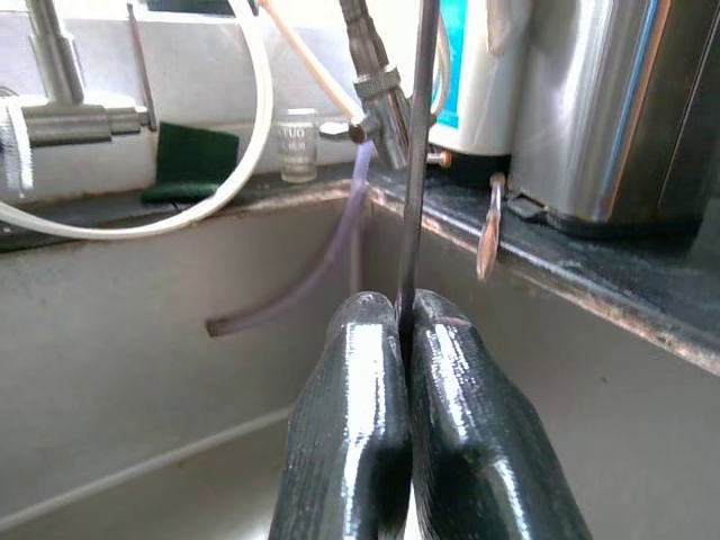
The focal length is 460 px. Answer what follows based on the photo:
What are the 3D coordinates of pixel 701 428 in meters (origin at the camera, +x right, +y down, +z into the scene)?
(0.151, 0.072, 0.201)

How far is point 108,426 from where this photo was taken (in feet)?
1.20

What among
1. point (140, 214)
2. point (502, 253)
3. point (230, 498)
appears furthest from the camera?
point (230, 498)

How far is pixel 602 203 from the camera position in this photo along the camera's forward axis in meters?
0.29

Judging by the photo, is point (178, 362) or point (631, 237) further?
point (178, 362)

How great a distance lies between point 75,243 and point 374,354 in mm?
311

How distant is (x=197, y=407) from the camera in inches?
15.90

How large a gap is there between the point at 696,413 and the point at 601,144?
0.16 metres

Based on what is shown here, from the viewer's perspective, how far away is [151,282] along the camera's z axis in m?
0.34

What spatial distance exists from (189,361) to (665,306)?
343 mm

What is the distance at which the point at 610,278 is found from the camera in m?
0.24

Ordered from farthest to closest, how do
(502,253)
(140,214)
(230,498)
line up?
(230,498) → (140,214) → (502,253)

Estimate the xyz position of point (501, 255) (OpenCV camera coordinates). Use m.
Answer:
(0.086, -0.007, 0.282)

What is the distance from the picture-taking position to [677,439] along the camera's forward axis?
0.692 feet

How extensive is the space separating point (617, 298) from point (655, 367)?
0.04 meters

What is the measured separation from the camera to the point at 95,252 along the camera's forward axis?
31.6 cm

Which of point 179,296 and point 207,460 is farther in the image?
point 207,460

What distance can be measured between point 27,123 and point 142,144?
8.5 centimetres

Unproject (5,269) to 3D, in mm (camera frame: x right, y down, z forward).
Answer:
(-233, 2, 293)

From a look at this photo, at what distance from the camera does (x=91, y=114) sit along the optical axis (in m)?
0.29

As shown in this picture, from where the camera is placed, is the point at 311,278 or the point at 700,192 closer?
the point at 700,192

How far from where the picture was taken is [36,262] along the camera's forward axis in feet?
0.99

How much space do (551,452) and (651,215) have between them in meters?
0.29
